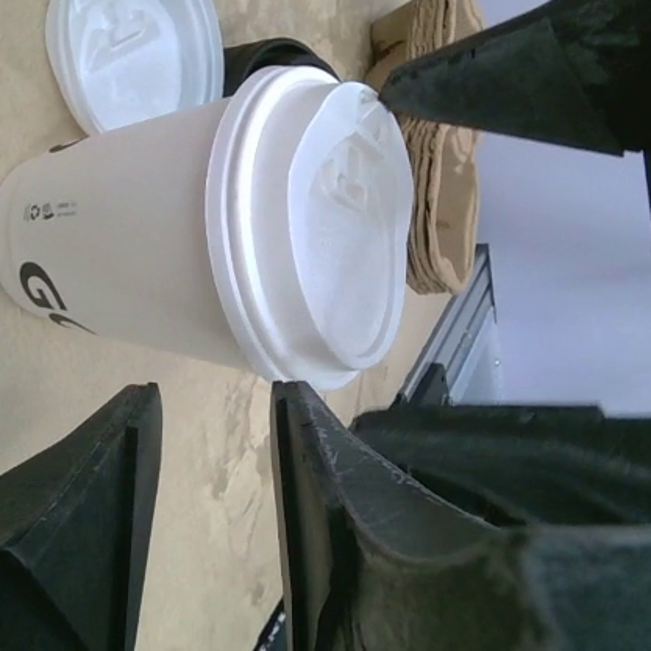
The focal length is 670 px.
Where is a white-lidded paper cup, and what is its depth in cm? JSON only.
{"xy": [200, 236], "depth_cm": 16.0}
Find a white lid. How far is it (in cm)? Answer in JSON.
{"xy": [135, 53], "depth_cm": 27.2}
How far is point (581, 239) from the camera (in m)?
0.687
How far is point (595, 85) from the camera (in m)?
0.169
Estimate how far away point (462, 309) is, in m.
0.681
